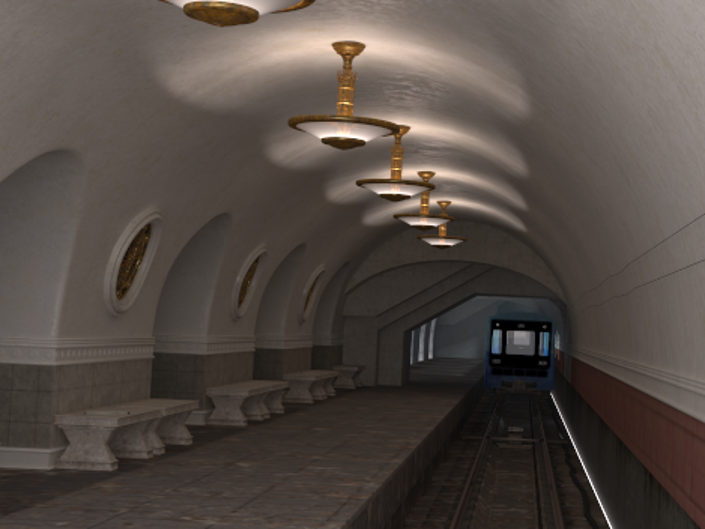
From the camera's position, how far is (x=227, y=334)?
20.2 m

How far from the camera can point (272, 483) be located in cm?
1241

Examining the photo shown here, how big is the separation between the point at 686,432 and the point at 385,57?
197 inches

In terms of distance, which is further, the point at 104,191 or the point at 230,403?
the point at 230,403

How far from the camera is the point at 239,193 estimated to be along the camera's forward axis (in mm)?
17230

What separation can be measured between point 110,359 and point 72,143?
12.1 feet

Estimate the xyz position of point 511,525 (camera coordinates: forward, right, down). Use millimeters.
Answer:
(18058, 2167, 3551)

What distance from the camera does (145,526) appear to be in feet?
31.6

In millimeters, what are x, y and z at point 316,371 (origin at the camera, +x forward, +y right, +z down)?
(26905, -702, 2146)

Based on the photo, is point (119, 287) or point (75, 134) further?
point (119, 287)

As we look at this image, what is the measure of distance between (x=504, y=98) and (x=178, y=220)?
487 centimetres

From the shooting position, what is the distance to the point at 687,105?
6498 millimetres

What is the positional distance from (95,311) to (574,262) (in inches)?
369

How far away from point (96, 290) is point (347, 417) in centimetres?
830

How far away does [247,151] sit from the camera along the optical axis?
15734 millimetres

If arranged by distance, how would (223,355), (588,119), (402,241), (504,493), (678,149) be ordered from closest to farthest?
1. (678,149)
2. (588,119)
3. (223,355)
4. (504,493)
5. (402,241)

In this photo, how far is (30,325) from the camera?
42.8 feet

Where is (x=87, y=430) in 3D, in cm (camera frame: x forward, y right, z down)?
(1302, -249, 157)

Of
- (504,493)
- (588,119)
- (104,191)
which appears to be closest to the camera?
(588,119)

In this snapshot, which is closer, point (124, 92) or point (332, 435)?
point (124, 92)

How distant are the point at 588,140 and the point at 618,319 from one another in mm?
5249

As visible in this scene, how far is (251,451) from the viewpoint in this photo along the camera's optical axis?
1532 cm

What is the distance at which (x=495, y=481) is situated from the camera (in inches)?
913
